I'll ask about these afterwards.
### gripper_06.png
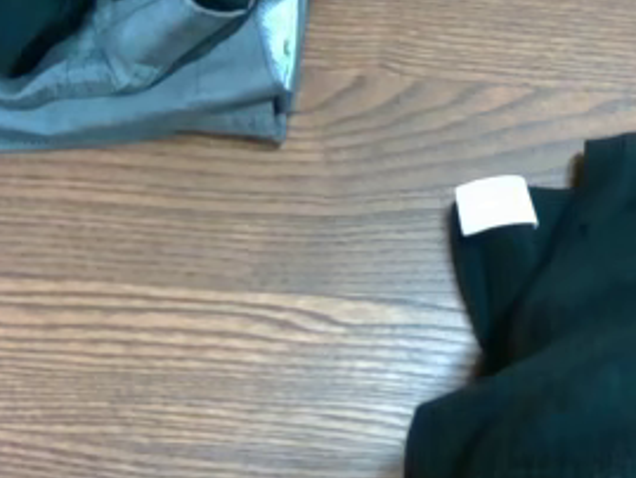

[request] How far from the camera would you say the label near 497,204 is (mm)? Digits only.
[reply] 364
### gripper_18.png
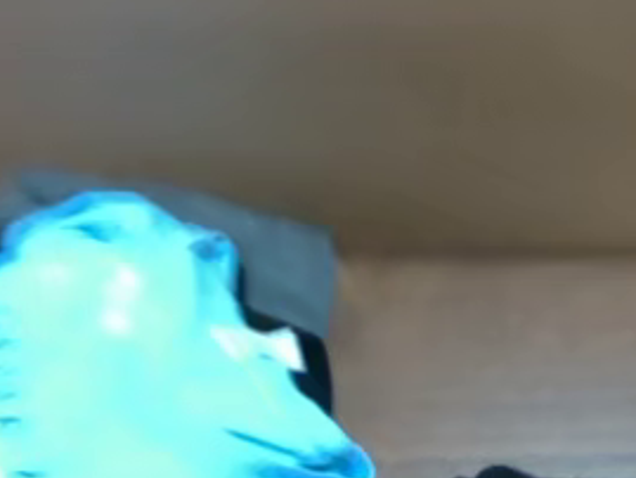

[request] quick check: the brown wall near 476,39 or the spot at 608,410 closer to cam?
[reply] brown wall near 476,39
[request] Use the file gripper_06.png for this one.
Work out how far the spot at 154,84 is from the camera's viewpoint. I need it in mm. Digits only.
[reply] 385
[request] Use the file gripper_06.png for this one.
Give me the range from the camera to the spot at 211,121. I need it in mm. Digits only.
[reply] 393
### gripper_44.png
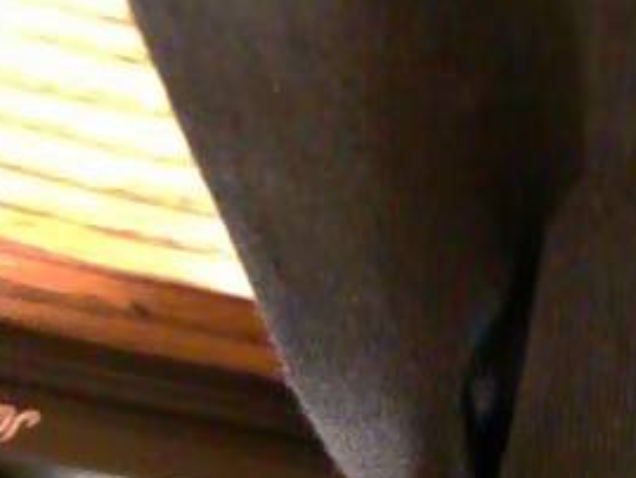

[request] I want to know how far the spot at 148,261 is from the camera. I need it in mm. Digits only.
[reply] 137
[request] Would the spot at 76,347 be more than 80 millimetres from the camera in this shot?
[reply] Yes
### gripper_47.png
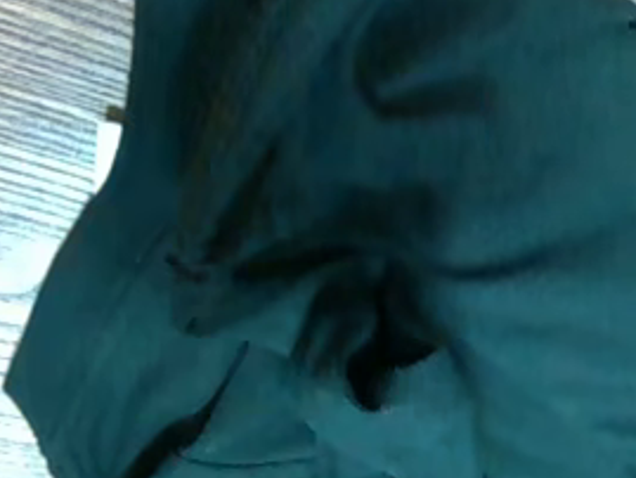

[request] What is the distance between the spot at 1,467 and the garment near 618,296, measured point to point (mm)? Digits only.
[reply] 211
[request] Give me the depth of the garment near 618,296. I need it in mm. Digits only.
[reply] 213
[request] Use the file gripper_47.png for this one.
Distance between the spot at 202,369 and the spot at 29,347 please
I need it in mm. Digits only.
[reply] 50
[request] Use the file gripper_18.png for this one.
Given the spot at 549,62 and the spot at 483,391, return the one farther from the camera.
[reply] spot at 483,391
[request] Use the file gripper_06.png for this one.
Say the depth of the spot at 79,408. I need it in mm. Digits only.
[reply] 365
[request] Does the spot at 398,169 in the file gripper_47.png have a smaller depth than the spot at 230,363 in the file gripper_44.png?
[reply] No
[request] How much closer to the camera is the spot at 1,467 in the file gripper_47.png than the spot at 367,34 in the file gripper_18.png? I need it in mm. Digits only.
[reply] 141
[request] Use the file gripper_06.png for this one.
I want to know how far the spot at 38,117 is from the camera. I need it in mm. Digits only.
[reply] 395
